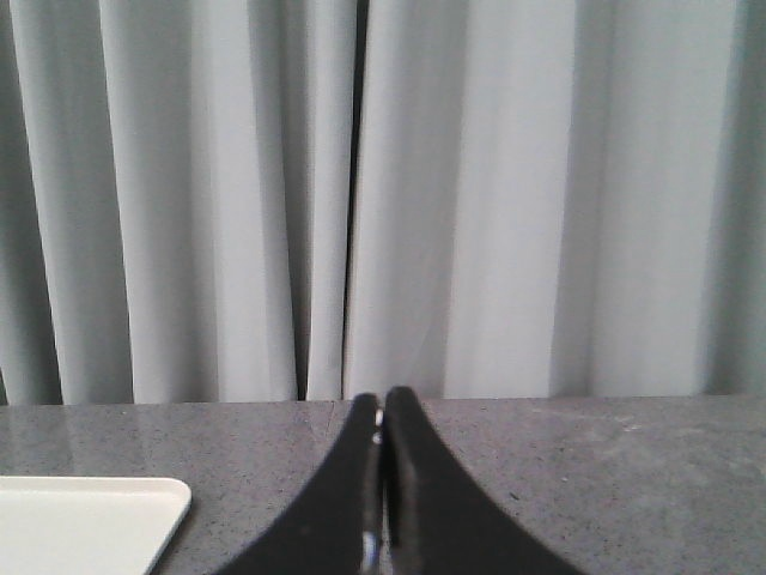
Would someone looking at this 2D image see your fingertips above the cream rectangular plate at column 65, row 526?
yes
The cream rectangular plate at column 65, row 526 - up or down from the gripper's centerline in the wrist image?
down
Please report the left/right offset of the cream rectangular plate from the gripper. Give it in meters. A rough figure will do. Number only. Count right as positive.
-0.24
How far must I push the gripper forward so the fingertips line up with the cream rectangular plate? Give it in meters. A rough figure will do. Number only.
0.26
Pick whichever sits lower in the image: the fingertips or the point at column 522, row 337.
the fingertips
